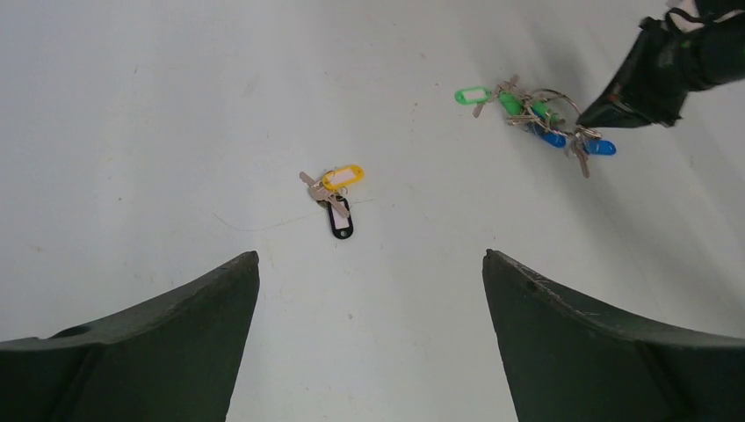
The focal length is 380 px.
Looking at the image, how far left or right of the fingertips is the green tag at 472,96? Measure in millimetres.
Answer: Maybe 130 mm right.
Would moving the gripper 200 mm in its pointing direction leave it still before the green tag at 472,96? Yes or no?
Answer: yes
